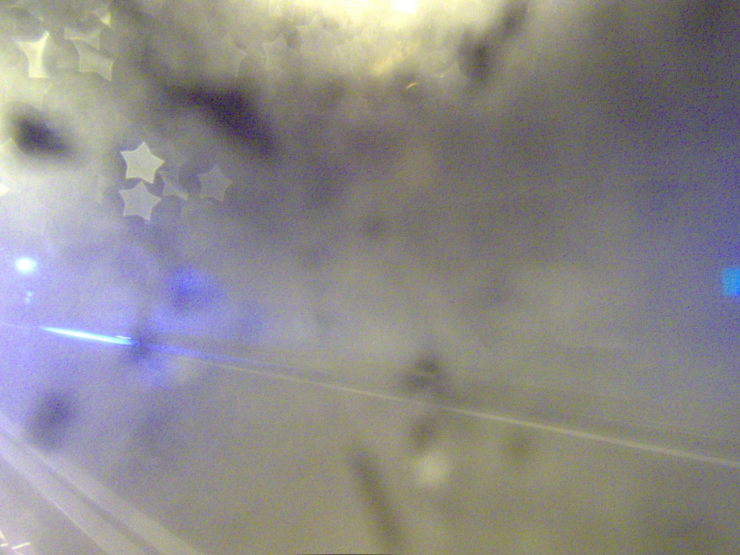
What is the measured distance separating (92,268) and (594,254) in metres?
23.9

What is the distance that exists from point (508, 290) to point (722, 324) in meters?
2.41

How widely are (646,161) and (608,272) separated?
1.34 meters

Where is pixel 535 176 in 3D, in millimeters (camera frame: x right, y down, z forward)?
(2263, -1347, 6443)

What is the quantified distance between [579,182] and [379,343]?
3.89 m

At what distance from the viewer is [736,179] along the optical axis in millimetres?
5143

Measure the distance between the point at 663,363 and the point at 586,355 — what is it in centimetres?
81

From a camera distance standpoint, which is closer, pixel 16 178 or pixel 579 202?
pixel 579 202

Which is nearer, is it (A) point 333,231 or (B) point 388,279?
(B) point 388,279

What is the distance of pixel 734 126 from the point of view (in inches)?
201

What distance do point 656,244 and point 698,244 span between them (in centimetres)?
40

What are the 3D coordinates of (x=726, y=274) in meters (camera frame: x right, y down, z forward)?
(3.89, -0.03, 5.22)

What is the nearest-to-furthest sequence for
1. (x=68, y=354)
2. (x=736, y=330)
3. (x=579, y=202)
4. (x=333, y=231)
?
1. (x=736, y=330)
2. (x=579, y=202)
3. (x=333, y=231)
4. (x=68, y=354)

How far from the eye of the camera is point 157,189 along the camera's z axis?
1263 cm

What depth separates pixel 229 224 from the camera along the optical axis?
1091 centimetres

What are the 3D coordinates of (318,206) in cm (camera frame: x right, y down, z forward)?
(-103, -137, 904)

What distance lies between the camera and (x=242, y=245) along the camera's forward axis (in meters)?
10.7

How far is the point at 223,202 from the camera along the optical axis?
10933mm

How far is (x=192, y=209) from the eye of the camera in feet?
38.9

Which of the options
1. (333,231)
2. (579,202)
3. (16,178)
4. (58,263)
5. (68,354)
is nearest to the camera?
(579,202)

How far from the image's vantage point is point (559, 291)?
20.5ft

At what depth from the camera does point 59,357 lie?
947 centimetres

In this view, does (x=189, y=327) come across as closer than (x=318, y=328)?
No
